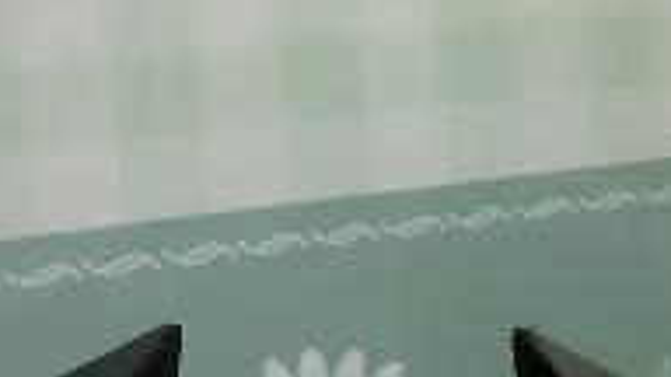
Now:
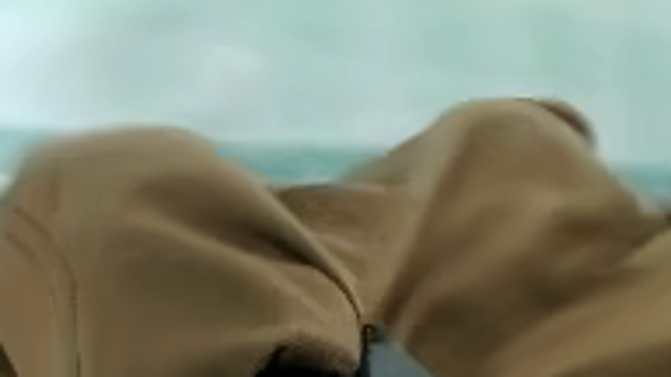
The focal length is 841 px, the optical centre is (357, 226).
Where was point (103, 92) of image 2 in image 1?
[294, 159]
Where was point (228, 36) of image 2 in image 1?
[388, 90]
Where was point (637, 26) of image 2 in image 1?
out of view
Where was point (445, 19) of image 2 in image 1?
[595, 21]
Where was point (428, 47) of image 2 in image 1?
[580, 52]
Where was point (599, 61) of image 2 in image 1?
out of view
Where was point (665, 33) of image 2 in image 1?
out of view
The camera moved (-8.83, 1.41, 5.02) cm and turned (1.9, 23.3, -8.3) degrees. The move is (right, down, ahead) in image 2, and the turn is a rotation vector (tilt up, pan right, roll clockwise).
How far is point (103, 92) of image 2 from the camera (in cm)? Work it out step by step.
Match in image 1: (294, 159)
Lens distortion: small
Without the rotation = (294, 159) rotated by (-1.9, -23.3, 8.3) degrees = (-70, 144)
Shift in x = -70 - 103 = -173 px
Pixels from centre = -70 - 357 = -427 px
Depth = (focal length * move right - pixels from centre * move ahead) / shift = (841 * (-8.83) - (-427) * 5.02) / (-173) = (-7426.03 - (-2143.54)) / (-173) = -5282.49 / (-173) = 30.5 cm
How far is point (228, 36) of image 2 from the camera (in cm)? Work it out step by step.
Match in image 1: (388, 90)
Lens distortion: small
Without the rotation = (388, 90) rotated by (-1.9, -23.3, 8.3) degrees = (52, 91)
Shift in x = 52 - 228 = -176 px
Pixels from centre = 52 - 357 = -305 px
Depth = (focal length * move right - pixels from centre * move ahead) / shift = (841 * (-8.83) - (-305) * 5.02) / (-176) = (-7426.03 - (-1531.1)) / (-176) = -5894.93 / (-176) = 33.5 cm
